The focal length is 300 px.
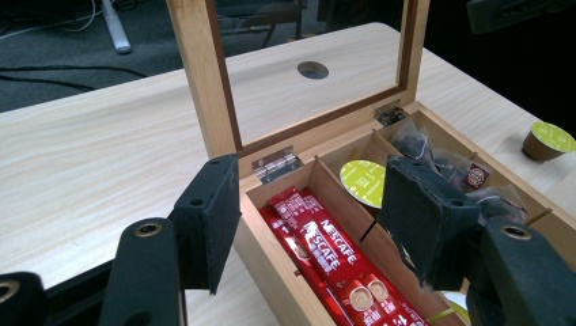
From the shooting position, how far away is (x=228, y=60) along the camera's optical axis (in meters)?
0.192

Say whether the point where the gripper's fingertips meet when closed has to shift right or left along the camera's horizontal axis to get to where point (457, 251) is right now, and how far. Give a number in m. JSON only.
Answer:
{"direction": "right", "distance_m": 0.033}

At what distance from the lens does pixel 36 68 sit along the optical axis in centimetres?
131.2

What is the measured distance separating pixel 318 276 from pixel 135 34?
5.923 ft

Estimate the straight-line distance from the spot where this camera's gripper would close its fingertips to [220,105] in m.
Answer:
0.103

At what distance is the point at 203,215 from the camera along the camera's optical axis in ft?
0.236

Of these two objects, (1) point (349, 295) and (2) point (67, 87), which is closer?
(1) point (349, 295)

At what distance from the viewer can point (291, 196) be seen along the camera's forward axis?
0.798 feet

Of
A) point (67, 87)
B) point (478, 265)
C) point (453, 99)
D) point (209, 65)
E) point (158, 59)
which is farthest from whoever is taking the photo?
point (158, 59)

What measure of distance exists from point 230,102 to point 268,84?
0.126ft

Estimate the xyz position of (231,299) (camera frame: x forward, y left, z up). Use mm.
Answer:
(236, 45, -109)

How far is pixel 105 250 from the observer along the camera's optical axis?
0.247 m

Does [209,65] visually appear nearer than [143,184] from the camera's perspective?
Yes

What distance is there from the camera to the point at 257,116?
22.1 centimetres

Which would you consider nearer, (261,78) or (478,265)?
(478,265)

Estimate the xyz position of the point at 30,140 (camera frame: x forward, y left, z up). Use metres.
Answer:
(0.310, 0.273, 0.024)

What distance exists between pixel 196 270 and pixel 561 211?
29.7cm

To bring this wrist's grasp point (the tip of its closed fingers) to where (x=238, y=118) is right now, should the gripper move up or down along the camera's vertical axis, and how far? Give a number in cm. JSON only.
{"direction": "up", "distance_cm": 4.0}

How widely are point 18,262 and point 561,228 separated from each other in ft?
1.432

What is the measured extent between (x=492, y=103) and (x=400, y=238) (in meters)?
0.481

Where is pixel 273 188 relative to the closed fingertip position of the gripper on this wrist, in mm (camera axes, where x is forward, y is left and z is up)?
(122, 21, -12)

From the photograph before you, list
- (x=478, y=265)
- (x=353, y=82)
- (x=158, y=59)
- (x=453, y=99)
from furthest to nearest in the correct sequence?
(x=158, y=59) → (x=453, y=99) → (x=353, y=82) → (x=478, y=265)

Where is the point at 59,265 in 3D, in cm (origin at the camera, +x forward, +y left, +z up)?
(23.5, 18.4, -8.2)

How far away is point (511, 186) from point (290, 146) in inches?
7.74

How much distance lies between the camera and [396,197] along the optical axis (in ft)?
0.309

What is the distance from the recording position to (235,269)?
251 mm

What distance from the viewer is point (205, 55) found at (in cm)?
17.1
